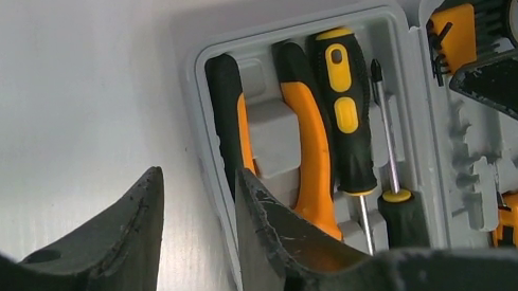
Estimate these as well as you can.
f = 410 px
Say right or left: which way should the small screwdriver at [399, 208] move to be centred horizontally in this photo?
Answer: left
The fat black-and-yellow screwdriver at [336, 53] won't move. To reach it, does the small screwdriver at [399, 208] go up or down in the image?
Answer: up
Should the robot shift its gripper right or left to make more space between the gripper and the fat black-and-yellow screwdriver at [336, 53]?
Answer: left
